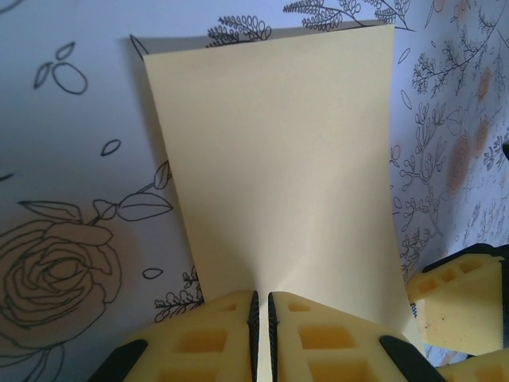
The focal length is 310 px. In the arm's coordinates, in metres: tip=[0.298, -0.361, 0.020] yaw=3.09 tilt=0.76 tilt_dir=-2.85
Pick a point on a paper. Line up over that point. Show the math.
Paper: pixel (274, 126)
Where the gripper would land: (256, 300)
Error right in the picture ≈ 0.005 m
Error up in the picture ≈ 0.052 m
Picture right, in the arm's axes = (cos(yaw), sin(yaw)) = (cos(3.09), sin(3.09)) = (-0.999, 0.052)
Picture up, in the arm's axes = (-sin(yaw), cos(yaw)) = (-0.052, -0.999)
Move = error right · picture right + error up · picture up = 0.005 · (-0.999, 0.052) + 0.052 · (-0.052, -0.999) = (-0.008, -0.052) m
Goal = tip + move = (0.298, -0.361) + (-0.008, -0.052) = (0.290, -0.413) m
Distance to move = √((-0.008)² + (-0.052)²) = 0.053 m
Lined up to begin with (within 0.02 m)? 0.053 ≥ 0.02, so no
